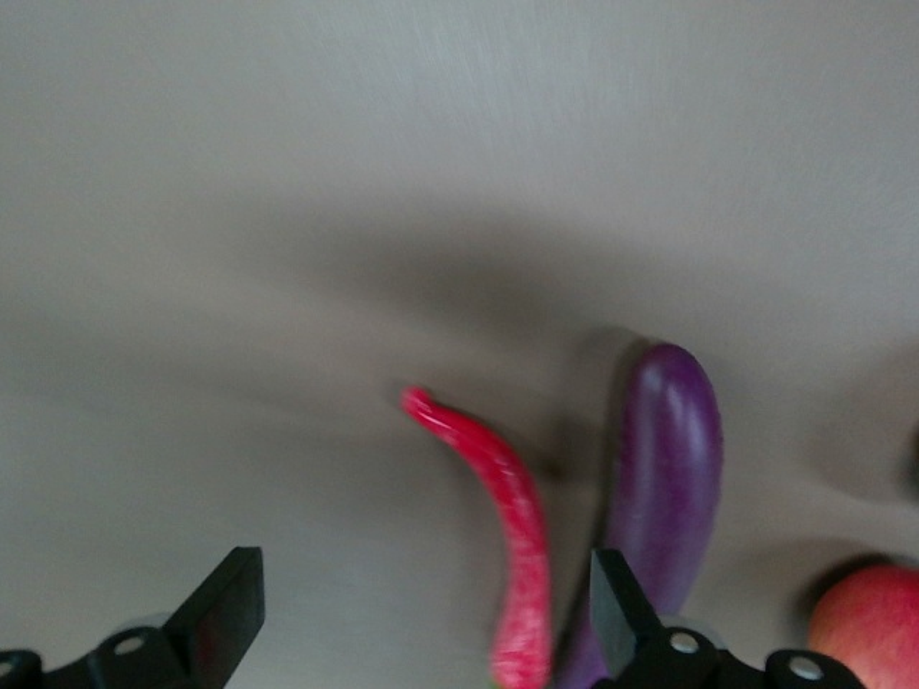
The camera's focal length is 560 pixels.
Q1. When the wrist drifts right in the image from above the long slim glossy purple eggplant at (671, 448), is it going away from or toward the red chili at (521, 652)?
A1. away from

Q2. To bring the red chili at (521, 652) horizontally closer to the long slim glossy purple eggplant at (671, 448), is moving it leftward in the image the wrong way?
A2. yes

Q3. In a top-to-bottom list of what's in the photo, would the long slim glossy purple eggplant at (671, 448) be placed ahead of the red chili at (521, 652)?
A3. yes

